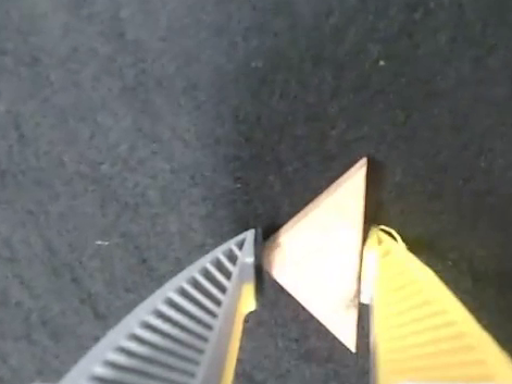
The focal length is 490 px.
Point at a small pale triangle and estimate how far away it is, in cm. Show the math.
Position in the image: (322, 247)
Edges: (264, 247), (361, 255)
Apparent span = √((361 − 264)² + (255 − 247)²) = 97 px
True span ≈ 2.3 cm
Depth = focal length × true span ÷ apparent span = 490 × 2.3 ÷ 97 = 11.6 cm
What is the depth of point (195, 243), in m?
0.125
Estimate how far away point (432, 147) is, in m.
0.111
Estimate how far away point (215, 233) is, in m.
0.123
